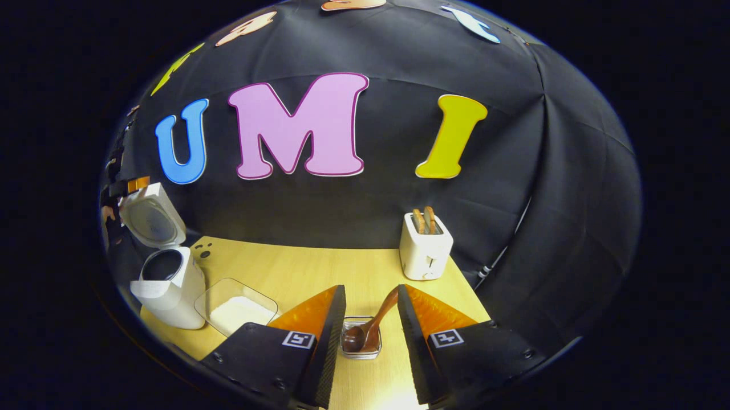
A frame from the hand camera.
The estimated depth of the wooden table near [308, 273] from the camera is 0.506m.
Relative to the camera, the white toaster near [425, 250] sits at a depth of 0.435m.
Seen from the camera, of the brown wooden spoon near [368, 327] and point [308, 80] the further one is point [308, 80].
